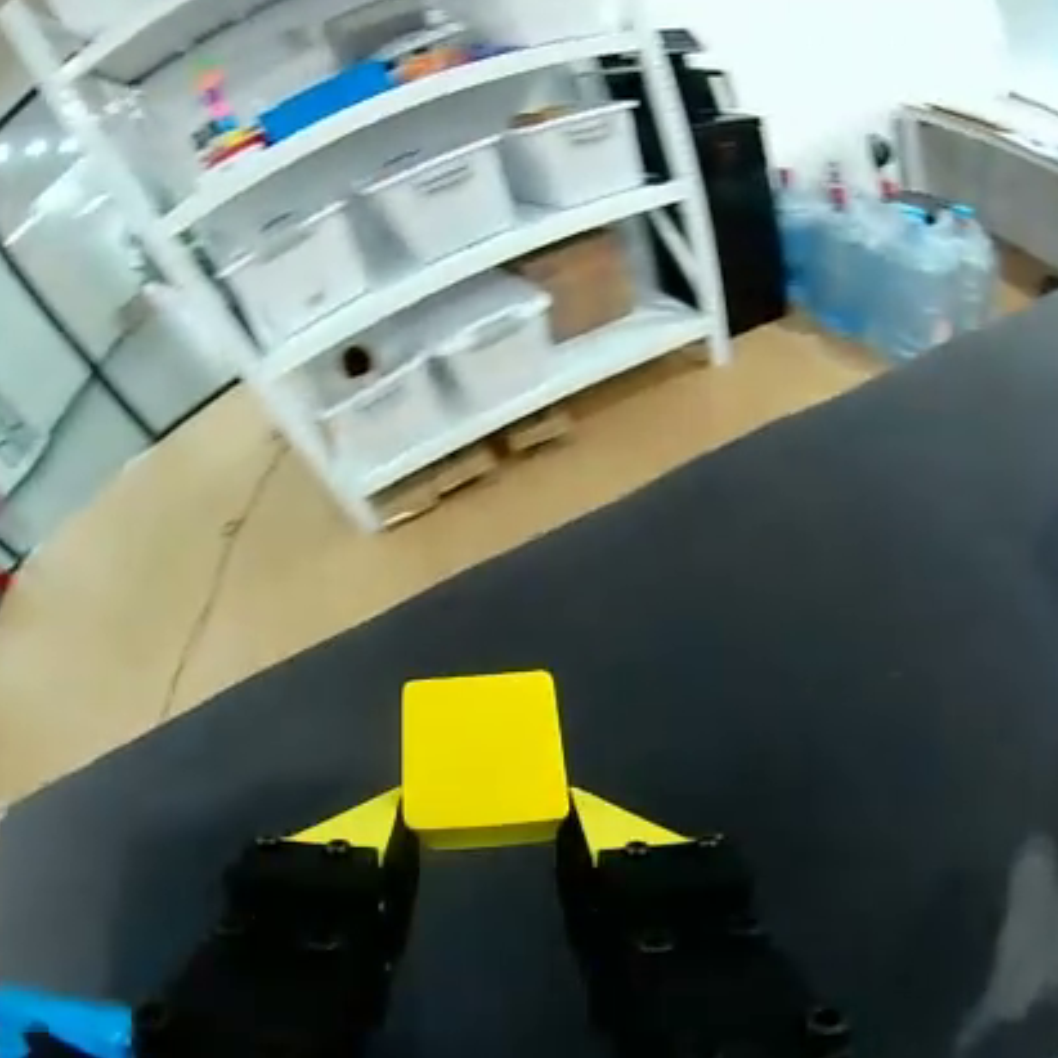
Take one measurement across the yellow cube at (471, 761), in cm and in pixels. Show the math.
Actual size ≈ 3.1 cm
Endpoints: (403, 767), (562, 755)
Apparent size = √((562 − 403)² + (767 − 755)²) = 159 px
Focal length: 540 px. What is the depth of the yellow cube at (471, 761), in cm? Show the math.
Depth = focal length × actual size ÷ apparent size = 540 × 3.1 ÷ 159 = 10.5 cm
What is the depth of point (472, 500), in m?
1.403
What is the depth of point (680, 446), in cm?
126.7
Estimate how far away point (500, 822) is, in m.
0.096
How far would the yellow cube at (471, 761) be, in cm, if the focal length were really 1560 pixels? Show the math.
Depth = focal length × actual size ÷ apparent size = 1560 × 3.1 ÷ 159 = 30.4 cm
